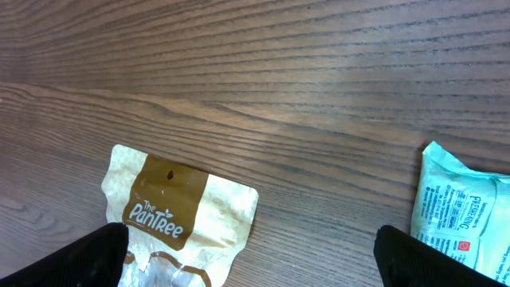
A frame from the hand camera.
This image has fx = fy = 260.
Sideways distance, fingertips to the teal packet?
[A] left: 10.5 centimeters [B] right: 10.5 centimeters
B
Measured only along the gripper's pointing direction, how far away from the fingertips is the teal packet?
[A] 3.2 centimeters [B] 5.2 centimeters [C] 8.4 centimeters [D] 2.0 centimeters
A
